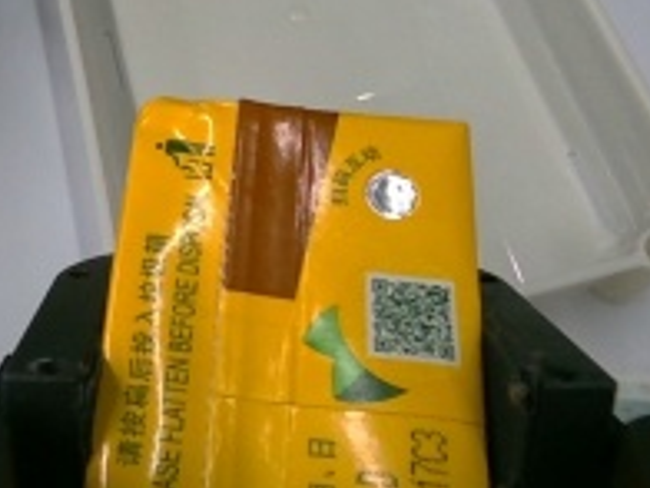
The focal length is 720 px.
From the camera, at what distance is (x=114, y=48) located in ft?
1.062

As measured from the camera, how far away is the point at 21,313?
10.94 inches

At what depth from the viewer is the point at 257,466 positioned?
7.5cm

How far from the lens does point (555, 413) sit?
76 mm

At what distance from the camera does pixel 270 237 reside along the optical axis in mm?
84

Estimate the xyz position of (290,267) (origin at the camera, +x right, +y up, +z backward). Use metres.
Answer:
(-0.004, -0.003, -0.083)

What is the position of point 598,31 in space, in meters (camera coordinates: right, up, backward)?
(0.102, 0.080, -0.295)

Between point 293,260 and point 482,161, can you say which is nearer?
point 293,260

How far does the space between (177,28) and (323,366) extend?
0.286 metres

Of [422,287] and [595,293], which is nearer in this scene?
[422,287]

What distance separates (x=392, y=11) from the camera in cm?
34.2

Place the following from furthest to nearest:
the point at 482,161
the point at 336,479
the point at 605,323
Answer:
the point at 482,161 → the point at 605,323 → the point at 336,479

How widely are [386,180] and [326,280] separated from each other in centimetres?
1.5

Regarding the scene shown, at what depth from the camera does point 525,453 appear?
7.7 cm

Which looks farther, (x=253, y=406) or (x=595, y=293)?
(x=595, y=293)

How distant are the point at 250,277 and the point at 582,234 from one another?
246mm

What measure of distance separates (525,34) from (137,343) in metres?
0.299

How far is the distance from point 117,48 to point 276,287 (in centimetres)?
27.6

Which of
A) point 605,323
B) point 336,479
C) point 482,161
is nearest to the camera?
point 336,479

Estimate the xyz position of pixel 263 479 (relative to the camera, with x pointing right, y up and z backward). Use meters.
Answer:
(-0.007, -0.025, -0.075)

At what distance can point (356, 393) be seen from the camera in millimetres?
79

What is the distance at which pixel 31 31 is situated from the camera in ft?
1.084

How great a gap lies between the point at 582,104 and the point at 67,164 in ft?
0.714
